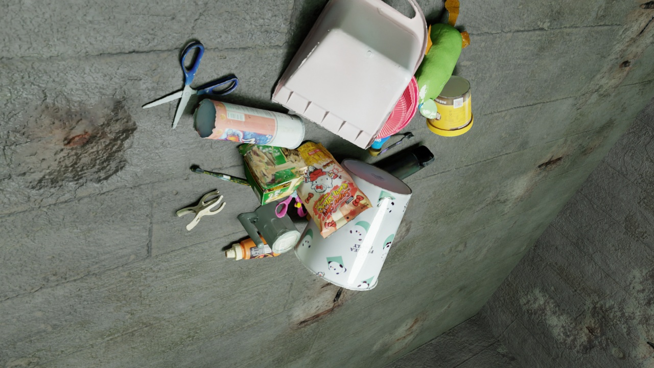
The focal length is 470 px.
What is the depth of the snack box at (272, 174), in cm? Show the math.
Opposite edges: (244, 166), (307, 166)
Actual size parallel to the image plane ≈ 13.3 cm
Size in the image = 307 − 244 = 63 px
Distance from the camera = focal length × actual size / size in the image = 470 × 13.3 / 63 = 99.2 cm
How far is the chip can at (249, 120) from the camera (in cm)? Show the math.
Opposite edges: (193, 115), (304, 136)
Actual size parallel to the image plane ≈ 21.1 cm
Size in the image = √((304 − 193)² + (136 − 115)²) = 113 px
Distance from the camera = focal length × actual size / size in the image = 470 × 21.1 / 113 = 87.8 cm
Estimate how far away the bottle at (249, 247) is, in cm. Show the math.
Opposite edges: (225, 250), (279, 254)
Actual size parallel to the image plane ≈ 13.8 cm
Size in the image = √((279 − 225)² + (254 − 250)²) = 54 px
Distance from the camera = focal length × actual size / size in the image = 470 × 13.8 / 54 = 120.1 cm
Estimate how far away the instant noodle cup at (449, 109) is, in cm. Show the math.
Opposite edges: (452, 75), (452, 136)
Actual size parallel to the image plane ≈ 15.5 cm
Size in the image = 136 − 75 = 61 px
Distance from the camera = focal length × actual size / size in the image = 470 × 15.5 / 61 = 119.4 cm
